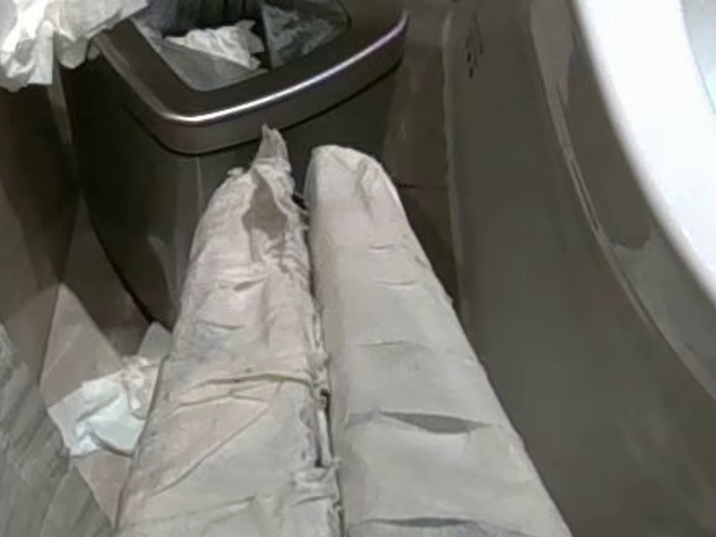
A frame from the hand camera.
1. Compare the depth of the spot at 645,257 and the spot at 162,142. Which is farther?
The spot at 162,142.
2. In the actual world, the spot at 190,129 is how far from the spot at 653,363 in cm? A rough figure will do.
27 cm.
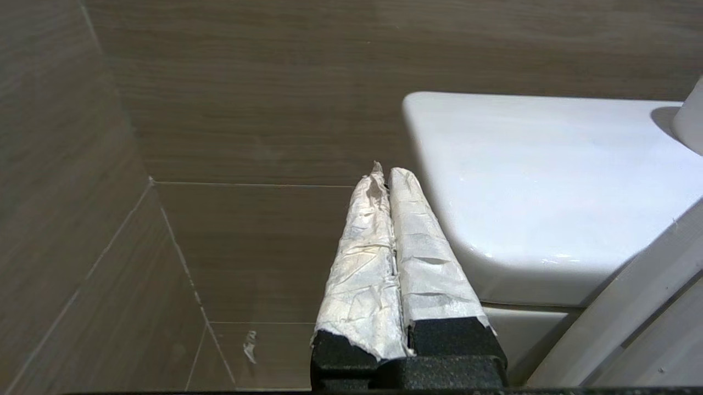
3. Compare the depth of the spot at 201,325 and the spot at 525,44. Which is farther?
The spot at 201,325.
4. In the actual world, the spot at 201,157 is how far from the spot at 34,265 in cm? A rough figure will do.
20 cm.
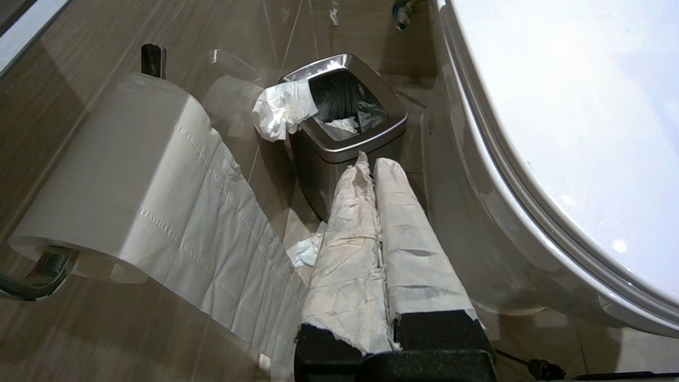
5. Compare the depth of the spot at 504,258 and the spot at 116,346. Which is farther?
The spot at 504,258.
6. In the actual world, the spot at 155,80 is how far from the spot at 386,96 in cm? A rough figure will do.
51 cm.
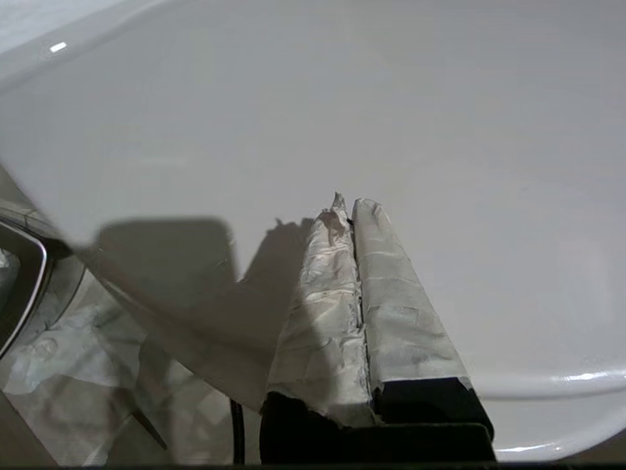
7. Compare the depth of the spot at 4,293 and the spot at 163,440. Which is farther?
The spot at 163,440.
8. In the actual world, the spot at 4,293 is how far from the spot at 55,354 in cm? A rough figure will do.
26 cm.
